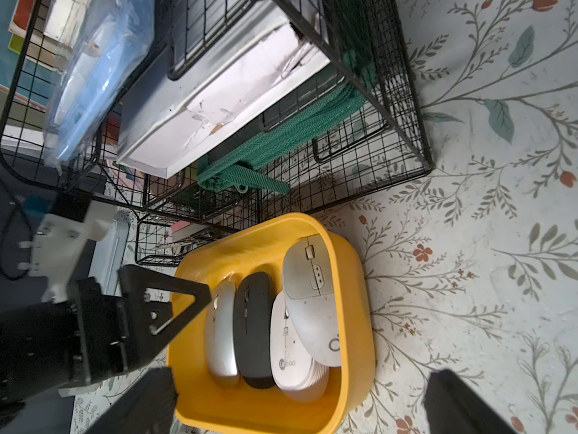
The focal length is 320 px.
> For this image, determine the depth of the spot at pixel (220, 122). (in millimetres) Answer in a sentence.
The spot at pixel (220, 122) sits about 212 mm away.
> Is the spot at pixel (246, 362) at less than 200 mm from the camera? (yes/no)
no
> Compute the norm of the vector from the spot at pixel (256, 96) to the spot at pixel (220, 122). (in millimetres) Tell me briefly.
Around 32 mm.
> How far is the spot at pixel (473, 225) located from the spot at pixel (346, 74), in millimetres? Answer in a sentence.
The distance is about 159 mm.
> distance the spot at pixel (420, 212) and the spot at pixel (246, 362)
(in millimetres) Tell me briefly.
Approximately 234 mm.
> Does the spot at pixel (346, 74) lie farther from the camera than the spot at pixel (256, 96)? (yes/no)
no
